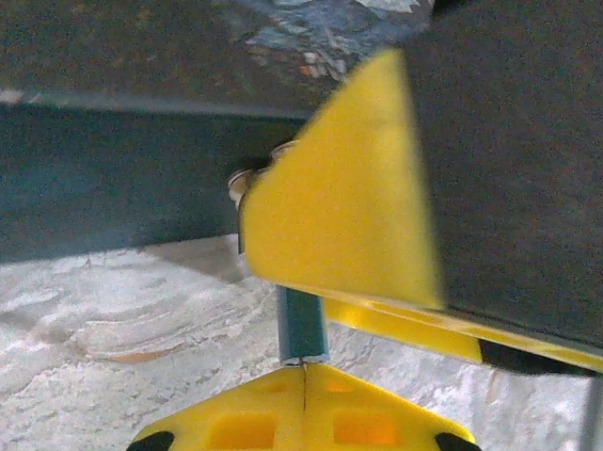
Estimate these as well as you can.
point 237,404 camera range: 0.072 meters
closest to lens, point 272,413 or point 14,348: Point 272,413
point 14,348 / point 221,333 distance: 0.059 meters
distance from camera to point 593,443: 0.241 meters
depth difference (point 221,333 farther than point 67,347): 0.027 meters
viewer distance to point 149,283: 0.132 meters
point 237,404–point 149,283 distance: 0.072 meters
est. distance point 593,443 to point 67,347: 0.281 meters
